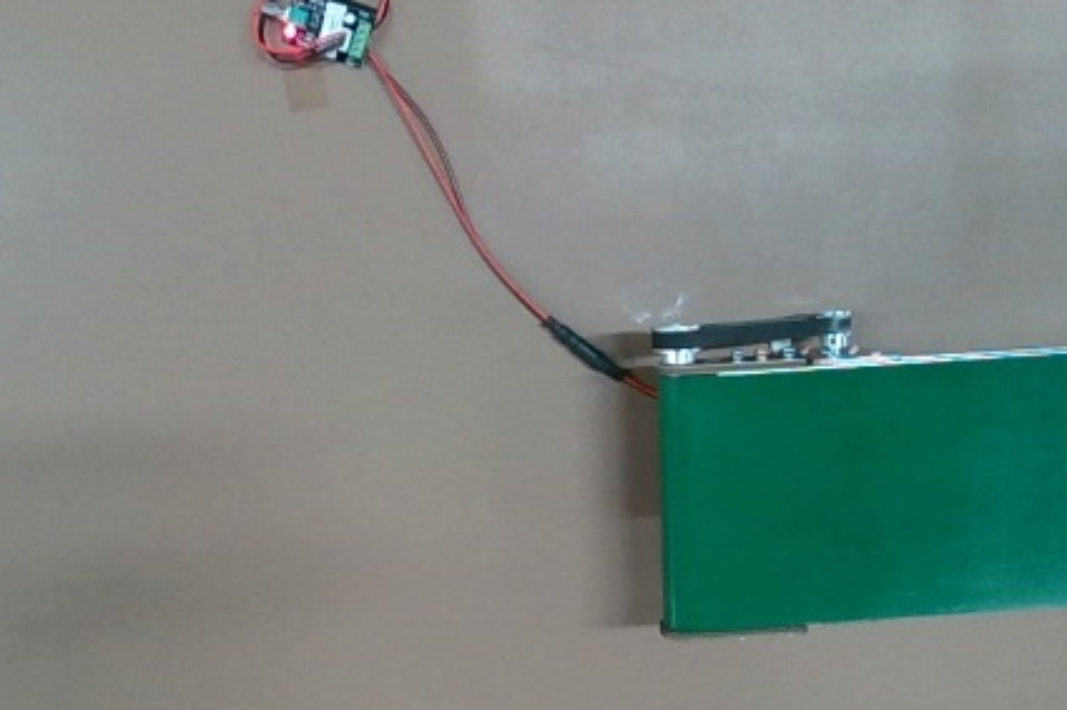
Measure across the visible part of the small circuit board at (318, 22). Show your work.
True span ≈ 5.1 cm
Opposite edges: (284, 10), (367, 39)
Apparent span = √((367 - 284)² + (39 - 10)²) = 88 px
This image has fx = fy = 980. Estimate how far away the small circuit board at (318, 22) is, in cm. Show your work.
Distance from the camera = focal length · true span / apparent span = 980 · 5.1 / 88 = 56.8 cm
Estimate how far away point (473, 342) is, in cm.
60.1
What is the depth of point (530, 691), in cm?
63.3
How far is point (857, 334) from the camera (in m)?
0.602
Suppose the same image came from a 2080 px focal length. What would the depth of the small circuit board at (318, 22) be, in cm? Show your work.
Distance from the camera = focal length · true span / apparent span = 2080 · 5.1 / 88 = 120.5 cm
